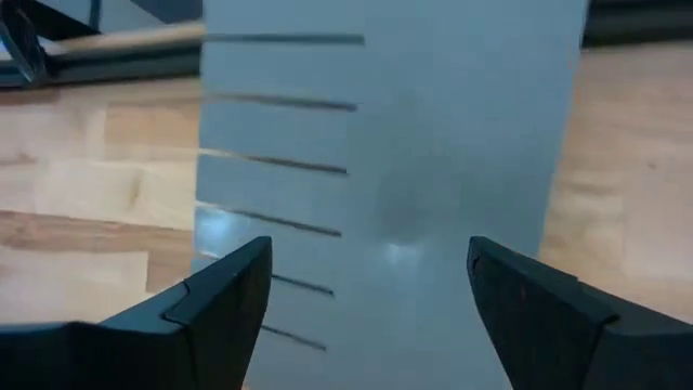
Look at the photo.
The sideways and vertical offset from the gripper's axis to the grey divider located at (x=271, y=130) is five centimetres to the left and two centimetres up.
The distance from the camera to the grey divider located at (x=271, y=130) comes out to nineteen centimetres.
